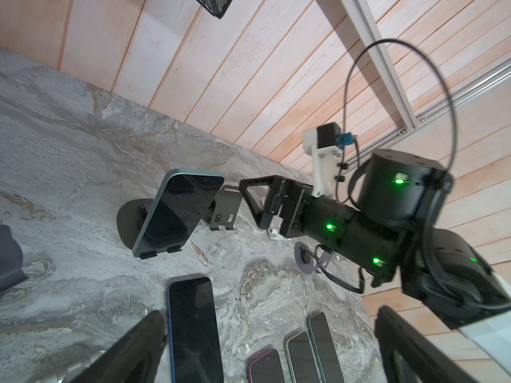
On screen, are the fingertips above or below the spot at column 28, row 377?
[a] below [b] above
[b] above
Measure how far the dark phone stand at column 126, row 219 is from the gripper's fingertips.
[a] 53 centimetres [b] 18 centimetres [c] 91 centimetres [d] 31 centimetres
[d] 31 centimetres
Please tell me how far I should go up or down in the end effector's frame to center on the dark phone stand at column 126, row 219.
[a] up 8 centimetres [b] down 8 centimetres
[b] down 8 centimetres
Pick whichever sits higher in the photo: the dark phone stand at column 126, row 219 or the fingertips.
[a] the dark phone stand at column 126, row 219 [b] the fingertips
[a] the dark phone stand at column 126, row 219
